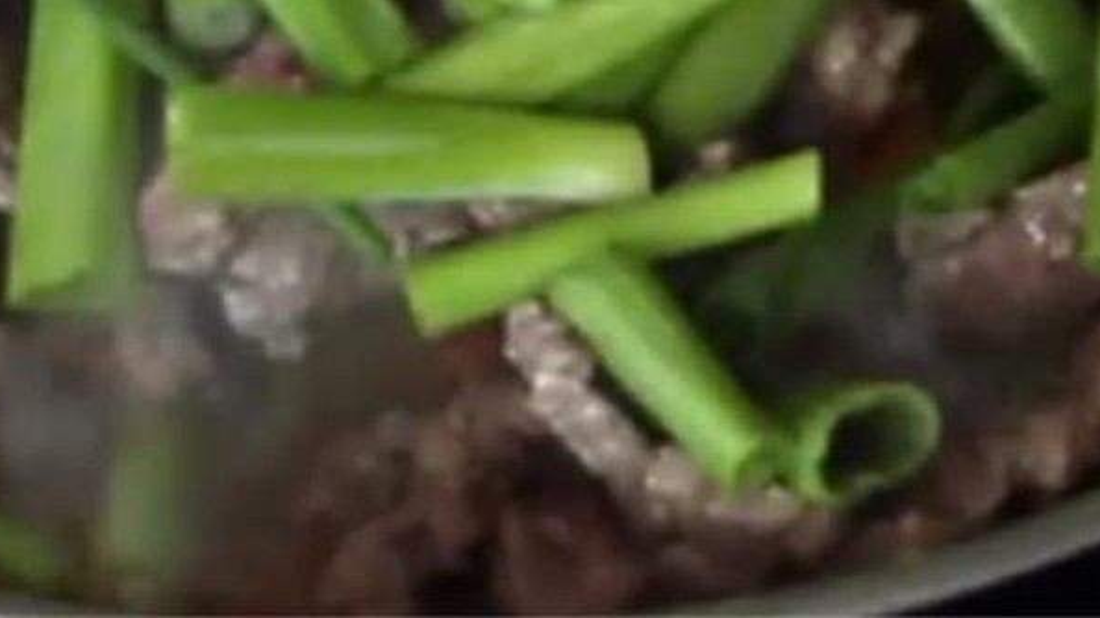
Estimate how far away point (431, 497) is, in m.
0.79
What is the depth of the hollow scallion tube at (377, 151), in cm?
78.0
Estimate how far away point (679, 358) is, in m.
0.77
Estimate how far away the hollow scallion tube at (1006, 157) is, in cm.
79.5
